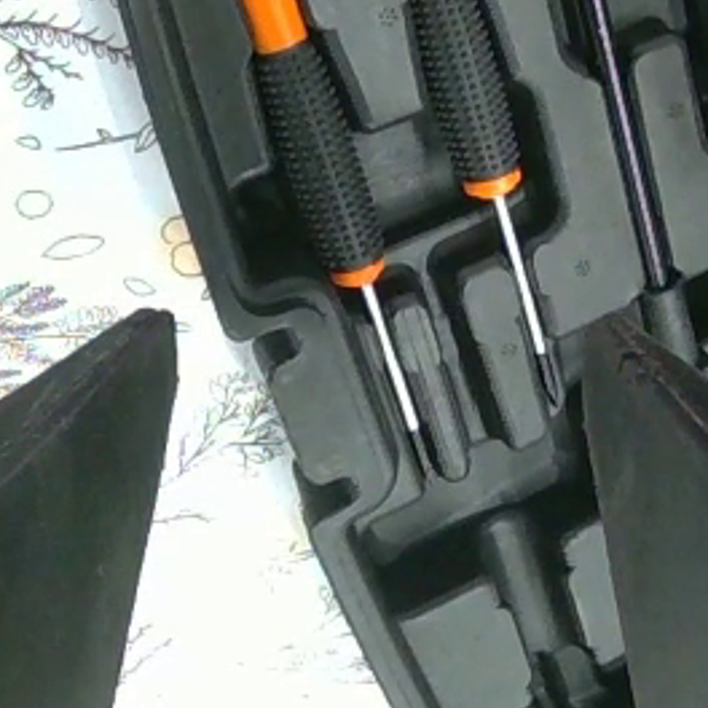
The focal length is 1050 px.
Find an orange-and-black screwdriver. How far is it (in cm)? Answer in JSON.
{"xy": [296, 89], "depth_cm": 17.9}
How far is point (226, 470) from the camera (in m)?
0.221
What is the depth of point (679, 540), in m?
0.101
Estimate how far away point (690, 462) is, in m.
0.097
